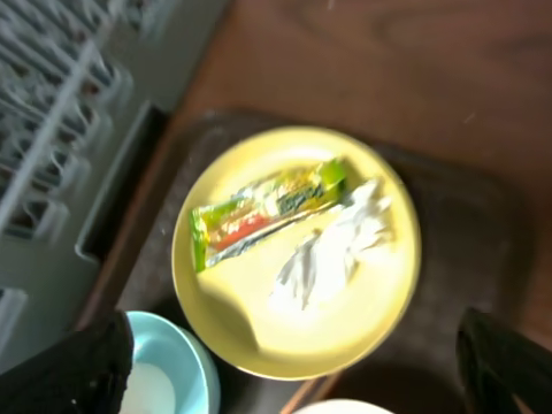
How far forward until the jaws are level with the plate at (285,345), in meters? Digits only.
0.14
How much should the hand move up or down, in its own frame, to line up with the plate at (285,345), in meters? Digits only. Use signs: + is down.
0.14
